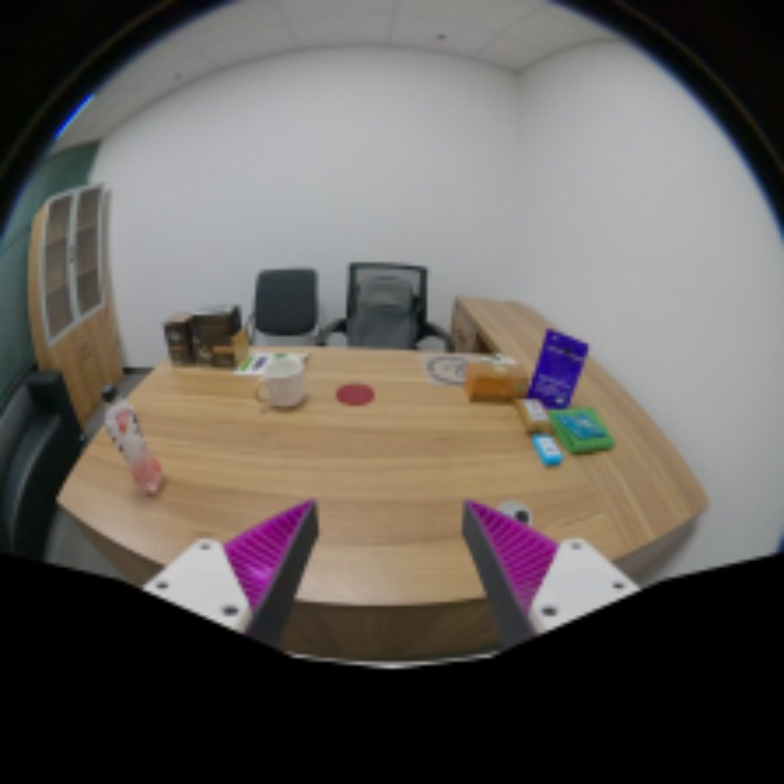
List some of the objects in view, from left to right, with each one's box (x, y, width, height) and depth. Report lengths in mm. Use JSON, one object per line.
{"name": "dark brown box", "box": [164, 312, 32, 56], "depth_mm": 716}
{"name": "dark brown box", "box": [192, 304, 50, 64], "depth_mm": 716}
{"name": "black office chair", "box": [245, 270, 73, 73], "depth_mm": 1618}
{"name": "white mug", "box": [256, 357, 48, 53], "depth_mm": 605}
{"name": "black office chair", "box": [315, 262, 140, 92], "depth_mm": 1465}
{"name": "red round coaster", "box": [336, 385, 38, 21], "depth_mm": 726}
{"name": "orange box", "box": [466, 364, 62, 38], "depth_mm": 705}
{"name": "purple box", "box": [528, 329, 60, 81], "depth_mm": 682}
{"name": "small blue box", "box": [532, 434, 32, 32], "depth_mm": 575}
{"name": "green packet", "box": [550, 406, 66, 49], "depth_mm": 650}

